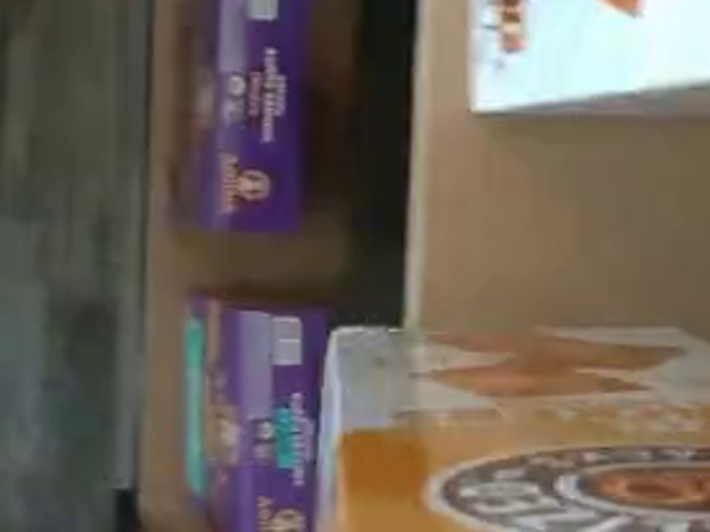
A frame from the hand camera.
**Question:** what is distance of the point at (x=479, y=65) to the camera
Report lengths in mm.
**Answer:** It's 347 millimetres away.

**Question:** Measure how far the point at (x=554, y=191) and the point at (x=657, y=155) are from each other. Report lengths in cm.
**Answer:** My estimate is 2.7 centimetres.

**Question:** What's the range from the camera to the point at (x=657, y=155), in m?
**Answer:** I'd estimate 0.364 metres.

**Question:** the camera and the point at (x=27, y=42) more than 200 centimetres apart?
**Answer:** no

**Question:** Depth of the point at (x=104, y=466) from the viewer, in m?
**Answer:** That's 1.065 metres.

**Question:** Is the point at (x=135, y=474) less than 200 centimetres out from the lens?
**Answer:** yes

